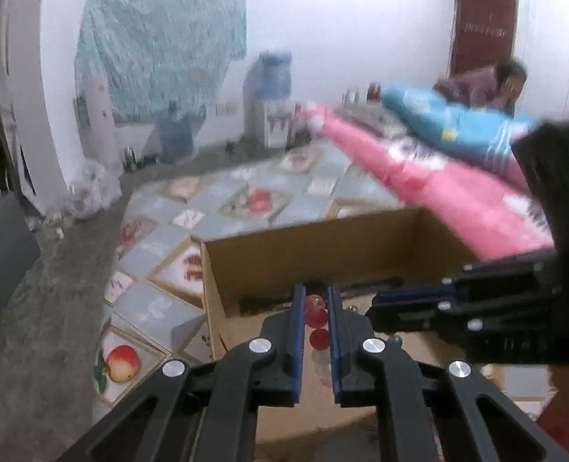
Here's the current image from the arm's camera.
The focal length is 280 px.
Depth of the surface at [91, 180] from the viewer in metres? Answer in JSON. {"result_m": 1.461}
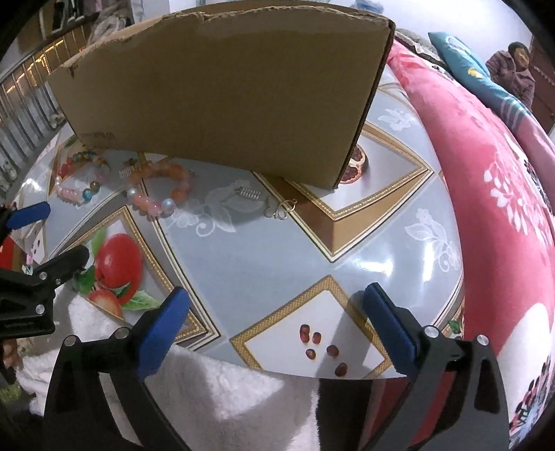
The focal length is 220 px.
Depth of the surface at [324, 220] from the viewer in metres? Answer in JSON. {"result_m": 0.137}
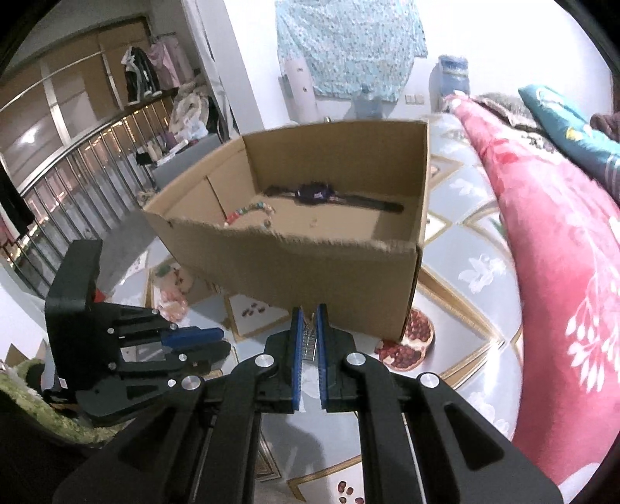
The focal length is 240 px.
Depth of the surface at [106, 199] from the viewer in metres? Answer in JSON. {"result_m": 1.724}
